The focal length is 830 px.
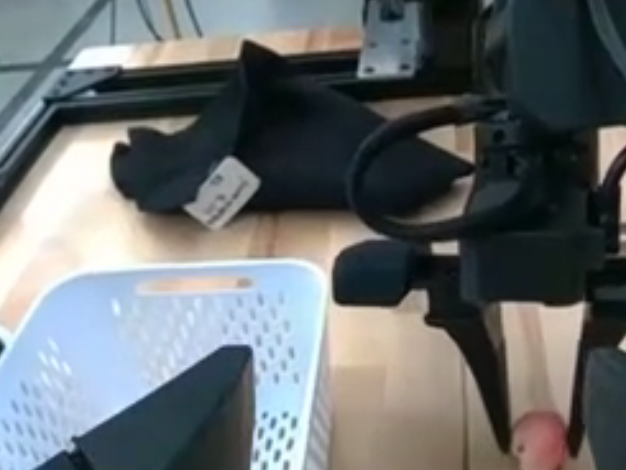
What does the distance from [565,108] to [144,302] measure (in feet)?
1.024

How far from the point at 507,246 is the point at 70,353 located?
11.07 inches

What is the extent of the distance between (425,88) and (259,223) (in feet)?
1.219

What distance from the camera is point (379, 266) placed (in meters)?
0.393

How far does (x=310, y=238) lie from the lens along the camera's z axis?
0.782 metres

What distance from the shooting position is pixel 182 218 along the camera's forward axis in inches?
33.14

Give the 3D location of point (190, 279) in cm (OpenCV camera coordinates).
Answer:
(-7.5, 2.8, 51.3)

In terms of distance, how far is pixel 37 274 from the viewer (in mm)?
786

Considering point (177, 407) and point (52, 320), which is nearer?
point (177, 407)

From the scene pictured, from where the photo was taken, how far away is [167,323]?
524mm

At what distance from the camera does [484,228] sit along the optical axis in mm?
342

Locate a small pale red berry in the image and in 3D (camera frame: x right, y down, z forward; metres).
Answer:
(537, 440), at (0.136, 0.124, 0.494)

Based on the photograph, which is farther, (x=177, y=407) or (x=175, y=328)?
(x=175, y=328)

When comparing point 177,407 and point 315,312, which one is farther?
point 315,312

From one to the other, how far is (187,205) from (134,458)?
741 millimetres

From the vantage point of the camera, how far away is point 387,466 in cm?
52.5

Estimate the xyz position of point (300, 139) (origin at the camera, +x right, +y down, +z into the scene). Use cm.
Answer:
(-1.3, -10.3, 89.8)

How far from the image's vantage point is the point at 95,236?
2.730 feet
